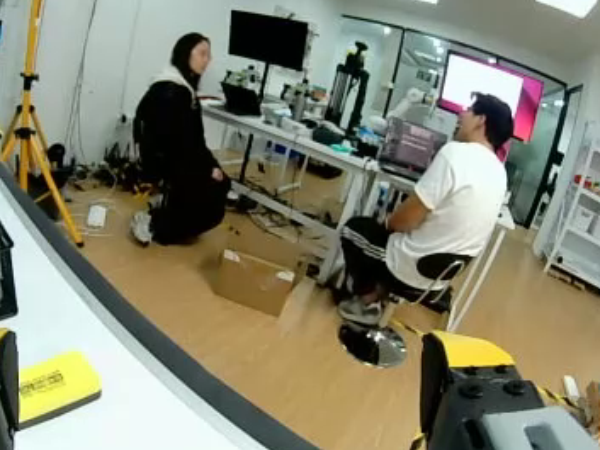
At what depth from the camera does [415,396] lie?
4.725 ft

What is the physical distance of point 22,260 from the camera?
387 millimetres

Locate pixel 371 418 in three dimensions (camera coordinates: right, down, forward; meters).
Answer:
(0.323, 0.776, 1.282)

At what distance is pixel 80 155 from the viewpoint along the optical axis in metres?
2.44

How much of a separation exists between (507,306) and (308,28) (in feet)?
8.39

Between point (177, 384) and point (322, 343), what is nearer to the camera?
point (177, 384)

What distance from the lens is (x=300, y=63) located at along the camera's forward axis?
229.5 cm

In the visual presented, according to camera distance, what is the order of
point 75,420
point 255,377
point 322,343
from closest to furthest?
point 75,420
point 255,377
point 322,343

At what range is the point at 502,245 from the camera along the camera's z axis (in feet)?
12.63

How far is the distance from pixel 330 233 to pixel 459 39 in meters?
4.40

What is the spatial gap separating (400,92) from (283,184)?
313.3 cm

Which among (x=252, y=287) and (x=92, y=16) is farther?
(x=92, y=16)

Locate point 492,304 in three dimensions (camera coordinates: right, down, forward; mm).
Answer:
(1514, 640, 2457)

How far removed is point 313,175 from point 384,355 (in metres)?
2.84

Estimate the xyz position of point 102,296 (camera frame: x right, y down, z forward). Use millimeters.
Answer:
(-244, 98, 401)

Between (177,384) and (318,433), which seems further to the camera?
(318,433)

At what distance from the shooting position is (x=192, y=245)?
6.750 ft

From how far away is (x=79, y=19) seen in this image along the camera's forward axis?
75.56 inches

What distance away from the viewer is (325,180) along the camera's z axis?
4.16 m

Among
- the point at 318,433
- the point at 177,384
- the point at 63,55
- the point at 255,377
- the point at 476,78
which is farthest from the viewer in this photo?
the point at 63,55

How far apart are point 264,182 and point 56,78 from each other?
203.4cm

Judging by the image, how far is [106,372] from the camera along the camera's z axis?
0.996ft

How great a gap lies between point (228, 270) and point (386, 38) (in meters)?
5.03
